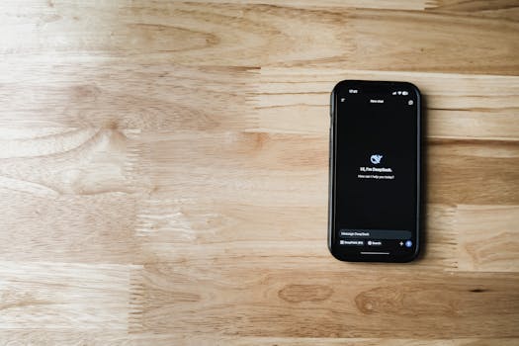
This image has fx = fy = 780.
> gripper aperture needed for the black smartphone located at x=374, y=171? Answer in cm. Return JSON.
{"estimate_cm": 7.6}
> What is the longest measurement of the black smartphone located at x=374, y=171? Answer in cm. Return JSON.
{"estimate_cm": 15.2}
